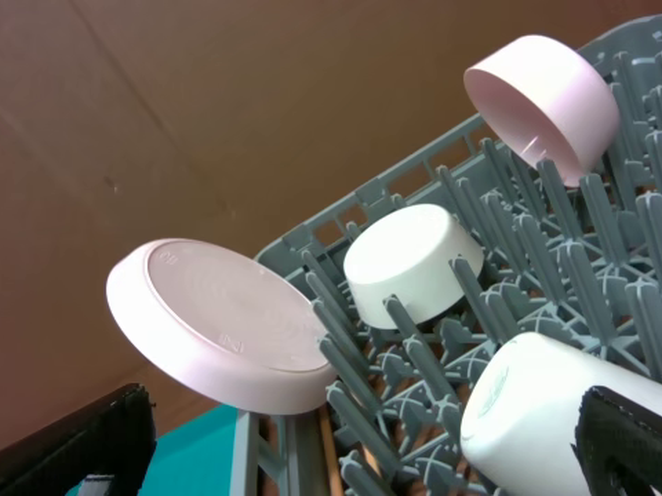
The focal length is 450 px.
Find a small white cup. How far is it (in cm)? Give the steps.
Pixel: (538, 91)
Opposite edges: (496, 53), (600, 157)
Size in the image = √((600 - 496)² + (157 - 53)²) = 147 px
Physical size ≈ 9.9 cm
Depth = focal length × physical size / size in the image = 450 × 9.9 / 147 = 30.3 cm
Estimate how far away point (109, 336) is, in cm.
66.4
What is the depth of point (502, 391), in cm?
16.0
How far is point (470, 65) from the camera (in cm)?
57.0
